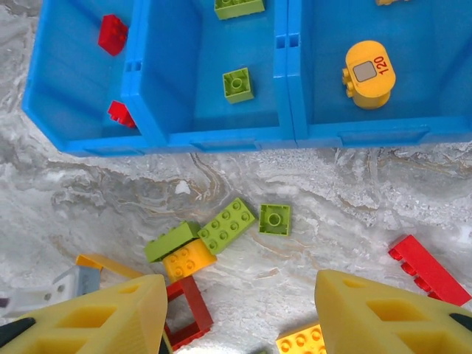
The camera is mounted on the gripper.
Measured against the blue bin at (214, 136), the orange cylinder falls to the right in the image.
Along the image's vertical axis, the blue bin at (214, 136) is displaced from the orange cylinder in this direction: down.
